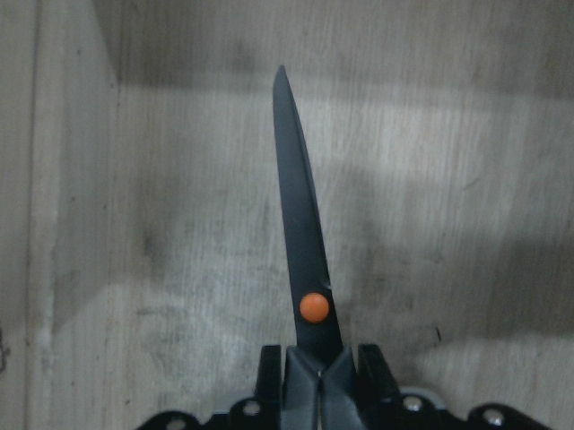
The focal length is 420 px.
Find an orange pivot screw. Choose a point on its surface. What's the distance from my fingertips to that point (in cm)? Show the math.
Where the fingertips would meet: pixel (320, 366), depth ~ 16.0 cm
Orange pivot screw: pixel (314, 306), depth ~ 14.2 cm
Ahead = object depth - fingertip depth = 14.2 - 16.0 = -1.8 cm
Right of the fingertips ~ -0.3 cm
Down from the fingertips ~ -2.7 cm
Total distance = sqrt(ahead**2 + right**2 + down**2) = sqrt((-1.8)**2 + (-0.3)**2 + (-2.7)**2) = 3.3 cm
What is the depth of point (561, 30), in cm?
15.3
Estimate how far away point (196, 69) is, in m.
0.164
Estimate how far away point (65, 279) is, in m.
0.149
